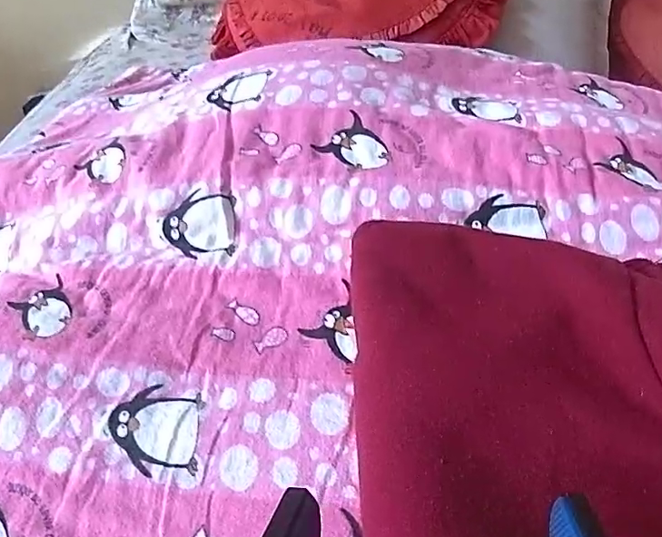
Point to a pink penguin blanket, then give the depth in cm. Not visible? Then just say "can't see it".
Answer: <93, 325>, 31.1 centimetres
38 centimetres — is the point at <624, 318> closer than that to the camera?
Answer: Yep.
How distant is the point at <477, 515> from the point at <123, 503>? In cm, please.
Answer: 16.8
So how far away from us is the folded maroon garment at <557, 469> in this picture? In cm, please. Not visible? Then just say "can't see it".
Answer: 17.4
